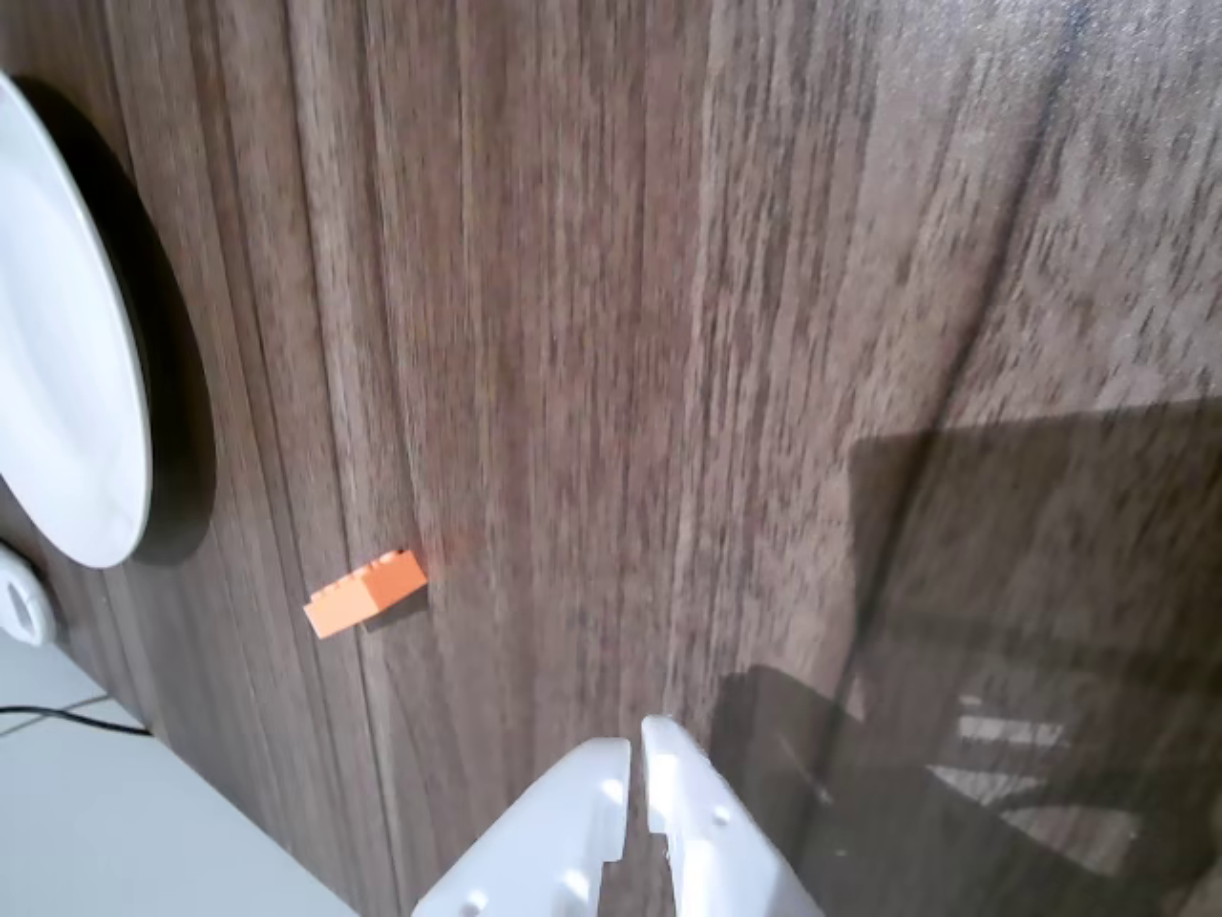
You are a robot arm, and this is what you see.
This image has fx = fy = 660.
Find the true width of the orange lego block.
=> 0.012 meters or so.
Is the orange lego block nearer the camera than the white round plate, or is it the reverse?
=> That would be the orange lego block.
